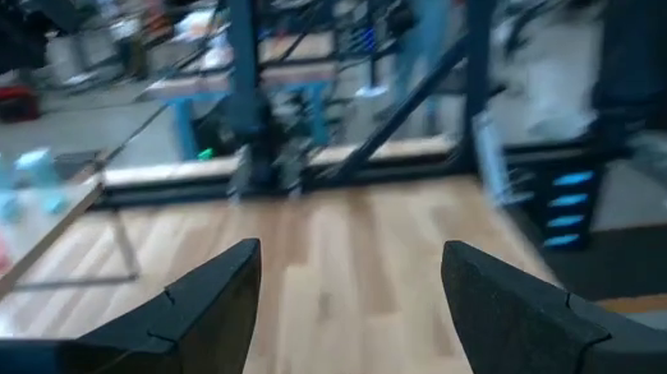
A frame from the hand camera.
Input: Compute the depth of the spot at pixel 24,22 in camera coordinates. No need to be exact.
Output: approximately 29 cm
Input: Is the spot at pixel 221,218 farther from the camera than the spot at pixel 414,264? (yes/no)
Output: yes
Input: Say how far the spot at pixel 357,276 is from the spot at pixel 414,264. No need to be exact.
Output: approximately 8 cm
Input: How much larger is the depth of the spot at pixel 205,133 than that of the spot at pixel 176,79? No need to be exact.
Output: approximately 27 cm
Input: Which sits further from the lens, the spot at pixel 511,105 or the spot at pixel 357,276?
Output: the spot at pixel 511,105
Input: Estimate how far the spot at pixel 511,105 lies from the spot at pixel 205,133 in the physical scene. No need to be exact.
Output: approximately 245 cm
